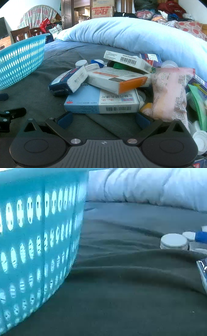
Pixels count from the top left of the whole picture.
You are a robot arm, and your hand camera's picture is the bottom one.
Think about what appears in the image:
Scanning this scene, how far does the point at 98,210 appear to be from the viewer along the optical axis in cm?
59.4

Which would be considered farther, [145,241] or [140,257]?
[145,241]

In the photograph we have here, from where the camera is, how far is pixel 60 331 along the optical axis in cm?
17.0

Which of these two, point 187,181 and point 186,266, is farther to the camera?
point 187,181

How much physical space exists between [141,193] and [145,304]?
1.623ft

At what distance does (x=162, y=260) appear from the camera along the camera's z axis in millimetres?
272

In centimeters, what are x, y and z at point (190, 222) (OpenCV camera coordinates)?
(18.6, -7.1, 46.9)

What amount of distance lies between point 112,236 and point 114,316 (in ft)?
0.72

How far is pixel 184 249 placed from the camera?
0.29m

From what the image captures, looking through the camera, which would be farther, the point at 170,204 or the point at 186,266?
the point at 170,204

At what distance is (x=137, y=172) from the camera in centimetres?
62.6

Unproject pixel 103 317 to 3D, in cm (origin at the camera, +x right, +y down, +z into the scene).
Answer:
(0.0, 5.3, 17.9)

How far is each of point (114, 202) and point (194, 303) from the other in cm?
53.7

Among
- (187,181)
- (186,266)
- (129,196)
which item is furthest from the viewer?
(129,196)

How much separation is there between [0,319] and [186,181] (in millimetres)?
569

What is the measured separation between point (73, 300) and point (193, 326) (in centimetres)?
10.9

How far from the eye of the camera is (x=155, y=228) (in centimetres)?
42.7

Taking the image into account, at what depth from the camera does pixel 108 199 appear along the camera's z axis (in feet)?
2.26

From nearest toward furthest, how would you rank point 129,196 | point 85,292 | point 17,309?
point 17,309
point 85,292
point 129,196

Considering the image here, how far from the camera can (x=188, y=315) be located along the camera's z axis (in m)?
0.17

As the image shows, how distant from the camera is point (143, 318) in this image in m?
0.18

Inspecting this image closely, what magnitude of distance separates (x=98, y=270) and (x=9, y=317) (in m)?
0.12

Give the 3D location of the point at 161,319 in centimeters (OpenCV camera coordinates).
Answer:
(4.7, 5.4, 17.3)
